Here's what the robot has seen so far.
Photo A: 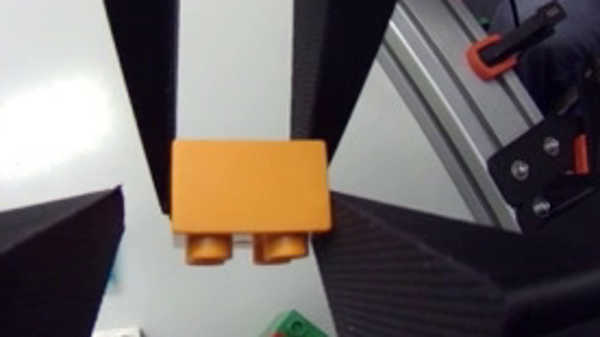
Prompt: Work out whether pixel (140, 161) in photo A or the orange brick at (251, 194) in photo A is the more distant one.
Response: pixel (140, 161) in photo A

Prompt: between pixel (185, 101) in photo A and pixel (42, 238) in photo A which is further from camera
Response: pixel (185, 101) in photo A

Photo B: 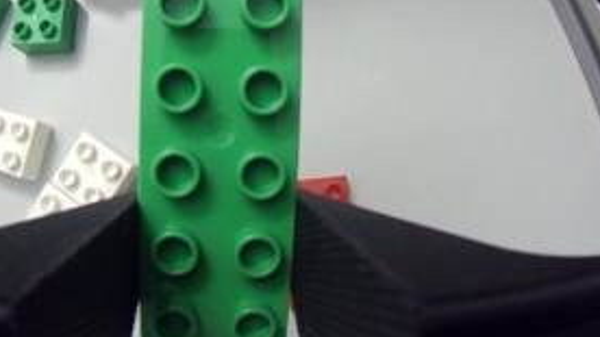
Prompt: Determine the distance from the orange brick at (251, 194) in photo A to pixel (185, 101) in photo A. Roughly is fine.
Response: 10 in

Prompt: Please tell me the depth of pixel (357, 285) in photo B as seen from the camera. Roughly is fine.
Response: 2 in

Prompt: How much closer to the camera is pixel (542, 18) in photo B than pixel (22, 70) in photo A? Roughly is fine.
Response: 2 in

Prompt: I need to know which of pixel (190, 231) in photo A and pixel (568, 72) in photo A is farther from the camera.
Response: pixel (568, 72) in photo A

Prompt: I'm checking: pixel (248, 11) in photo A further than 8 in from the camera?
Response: yes

